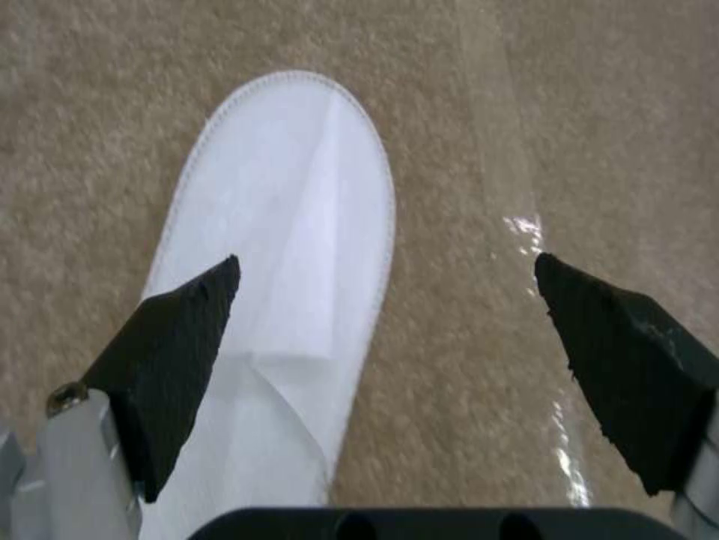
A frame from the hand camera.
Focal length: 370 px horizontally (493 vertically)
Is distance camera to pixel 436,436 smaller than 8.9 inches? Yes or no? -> yes
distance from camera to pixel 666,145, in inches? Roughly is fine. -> 13 inches
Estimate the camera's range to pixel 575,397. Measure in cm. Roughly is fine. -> 21 centimetres
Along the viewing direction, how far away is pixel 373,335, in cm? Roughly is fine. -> 19 centimetres
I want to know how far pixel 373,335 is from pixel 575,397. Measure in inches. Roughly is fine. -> 5 inches
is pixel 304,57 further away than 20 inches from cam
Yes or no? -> no
